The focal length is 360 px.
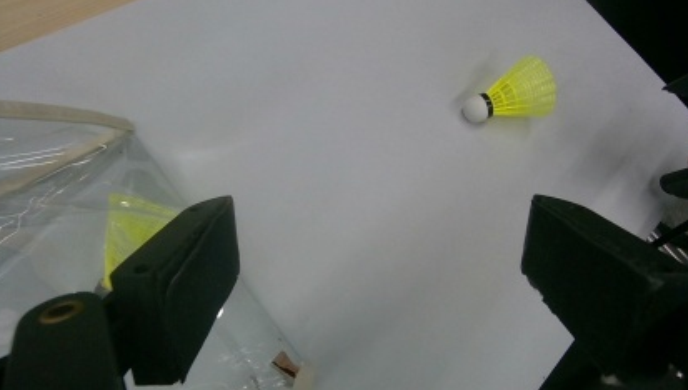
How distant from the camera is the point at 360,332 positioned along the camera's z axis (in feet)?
0.972

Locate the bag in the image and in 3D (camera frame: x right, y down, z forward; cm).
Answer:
(50, 185), at (-21.7, -0.7, 26.6)

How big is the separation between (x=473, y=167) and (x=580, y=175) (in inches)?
5.20

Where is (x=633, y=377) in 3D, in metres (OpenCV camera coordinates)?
(0.053, 0.033, 0.065)

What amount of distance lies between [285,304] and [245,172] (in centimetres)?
11.4

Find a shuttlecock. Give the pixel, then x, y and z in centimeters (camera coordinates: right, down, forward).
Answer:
(129, 227), at (-15.9, 2.4, 26.6)

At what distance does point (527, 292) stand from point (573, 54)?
11.97 inches

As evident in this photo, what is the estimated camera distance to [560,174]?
1.272 feet

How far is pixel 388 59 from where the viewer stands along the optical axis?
37.4 cm

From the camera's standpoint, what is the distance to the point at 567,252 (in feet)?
0.252

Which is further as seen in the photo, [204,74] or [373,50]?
[373,50]

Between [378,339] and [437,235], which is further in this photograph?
[437,235]

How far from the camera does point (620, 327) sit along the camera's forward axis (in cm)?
6.4

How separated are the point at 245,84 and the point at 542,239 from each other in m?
0.300

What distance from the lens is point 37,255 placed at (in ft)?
0.840

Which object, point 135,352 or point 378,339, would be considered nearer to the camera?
point 135,352

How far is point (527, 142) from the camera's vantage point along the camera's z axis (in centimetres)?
38.9

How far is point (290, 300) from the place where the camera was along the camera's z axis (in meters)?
0.289

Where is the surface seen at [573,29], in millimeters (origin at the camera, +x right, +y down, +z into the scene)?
(291, -210, 452)
